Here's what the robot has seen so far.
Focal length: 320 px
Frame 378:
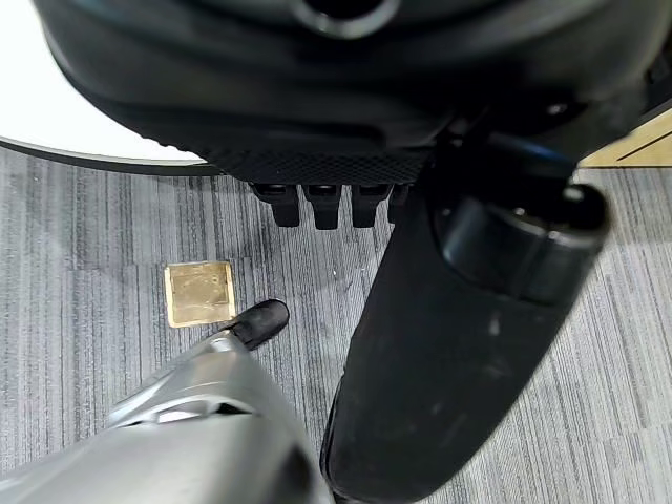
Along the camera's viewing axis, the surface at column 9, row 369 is 54.1 cm out.
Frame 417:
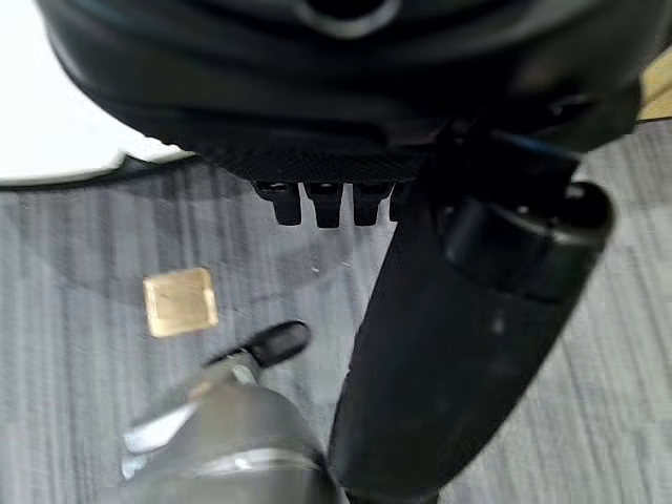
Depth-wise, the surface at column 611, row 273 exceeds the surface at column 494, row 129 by 65.1 cm.
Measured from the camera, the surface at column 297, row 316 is 64.3 cm away.
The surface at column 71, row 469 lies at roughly 56.3 cm from the camera.
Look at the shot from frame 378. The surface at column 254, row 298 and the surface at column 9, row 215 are 47.4 cm apart.
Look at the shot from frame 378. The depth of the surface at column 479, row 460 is 67.5 cm.
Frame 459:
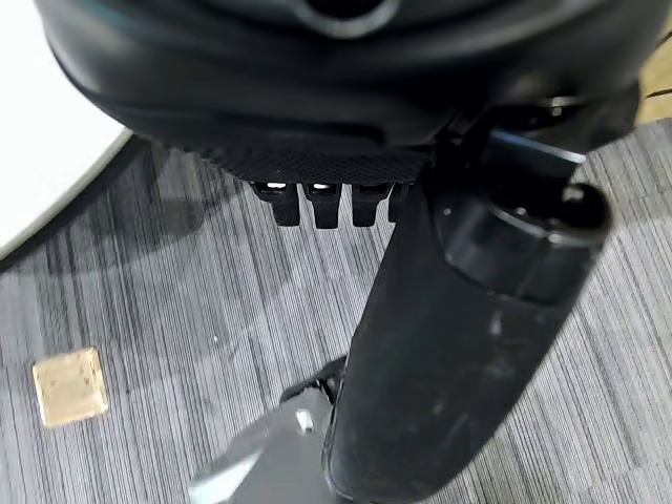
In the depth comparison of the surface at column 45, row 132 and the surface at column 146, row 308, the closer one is the surface at column 45, row 132.
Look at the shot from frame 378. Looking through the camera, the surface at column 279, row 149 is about 6.5 cm away.
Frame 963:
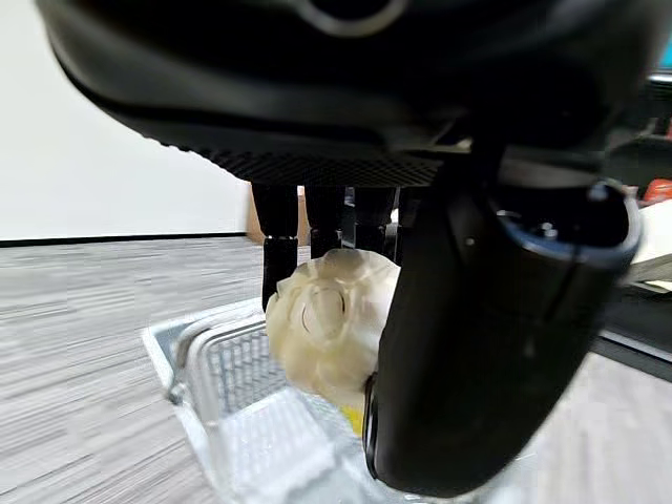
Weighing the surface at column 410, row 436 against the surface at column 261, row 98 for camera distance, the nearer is the surface at column 261, row 98.
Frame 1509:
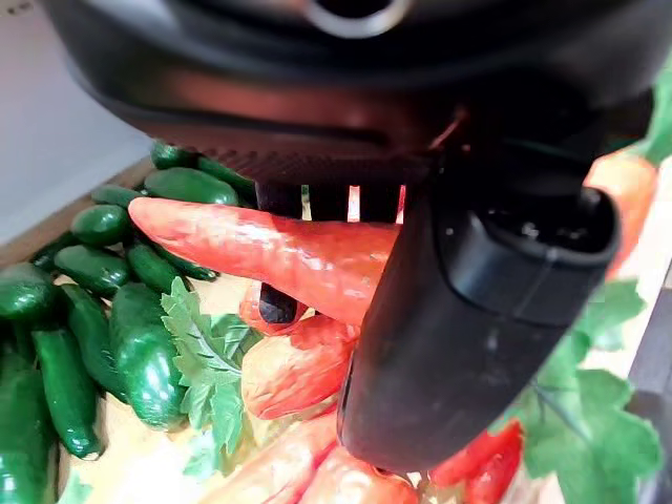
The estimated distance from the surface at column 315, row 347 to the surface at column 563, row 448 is 7.5 cm.
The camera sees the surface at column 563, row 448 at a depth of 7.0 cm.
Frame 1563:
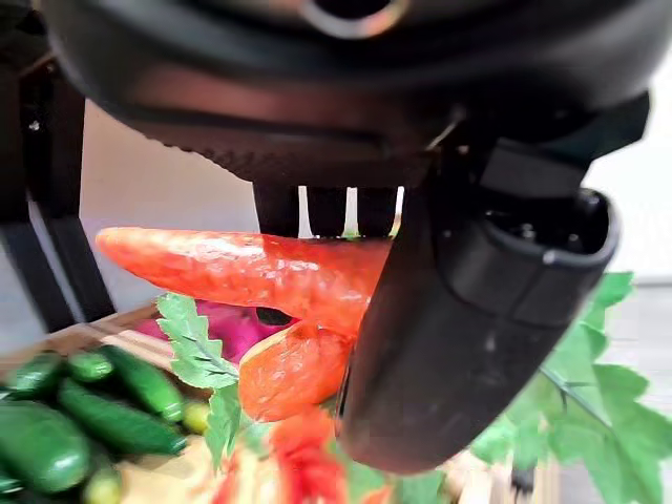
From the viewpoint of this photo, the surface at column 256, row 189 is 11.7 cm away.
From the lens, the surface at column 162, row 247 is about 10.7 cm away.
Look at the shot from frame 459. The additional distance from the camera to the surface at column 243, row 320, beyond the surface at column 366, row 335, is 54.8 cm.
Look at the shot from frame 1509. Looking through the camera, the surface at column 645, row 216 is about 13.6 cm away.
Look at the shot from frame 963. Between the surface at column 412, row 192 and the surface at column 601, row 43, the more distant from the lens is the surface at column 412, row 192.
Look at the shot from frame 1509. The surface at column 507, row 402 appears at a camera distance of 6.2 cm.
